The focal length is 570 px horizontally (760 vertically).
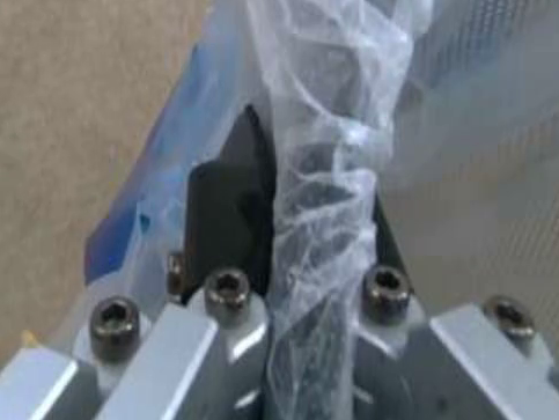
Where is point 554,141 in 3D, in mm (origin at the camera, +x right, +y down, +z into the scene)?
(98, -19, 214)

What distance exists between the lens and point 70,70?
48.0 cm

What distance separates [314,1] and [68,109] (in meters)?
0.405

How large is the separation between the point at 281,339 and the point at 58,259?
1.244 feet

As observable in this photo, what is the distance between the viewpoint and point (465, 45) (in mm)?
191

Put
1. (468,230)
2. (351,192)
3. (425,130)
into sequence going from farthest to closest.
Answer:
(468,230), (425,130), (351,192)

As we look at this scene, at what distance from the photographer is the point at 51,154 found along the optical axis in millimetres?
456

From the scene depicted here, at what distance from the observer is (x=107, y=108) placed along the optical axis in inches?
18.96

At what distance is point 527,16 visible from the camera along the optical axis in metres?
0.187

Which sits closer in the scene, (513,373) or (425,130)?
(513,373)

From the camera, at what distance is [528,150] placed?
219mm

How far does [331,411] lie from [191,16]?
0.467m

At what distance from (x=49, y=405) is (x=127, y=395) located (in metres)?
0.012

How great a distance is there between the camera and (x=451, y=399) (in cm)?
8.7

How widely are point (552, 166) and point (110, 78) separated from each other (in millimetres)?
375

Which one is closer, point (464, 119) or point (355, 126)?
point (355, 126)

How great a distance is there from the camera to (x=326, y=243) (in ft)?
0.343

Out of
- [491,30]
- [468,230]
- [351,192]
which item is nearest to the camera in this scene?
[351,192]

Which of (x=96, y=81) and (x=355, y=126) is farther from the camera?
(x=96, y=81)

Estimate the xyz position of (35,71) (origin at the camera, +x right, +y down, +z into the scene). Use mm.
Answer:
(-209, -89, 469)

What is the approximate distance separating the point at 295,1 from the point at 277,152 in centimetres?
2.3

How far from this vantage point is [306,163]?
10.8 centimetres

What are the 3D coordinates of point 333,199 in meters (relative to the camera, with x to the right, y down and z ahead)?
(0.010, -0.001, 0.106)
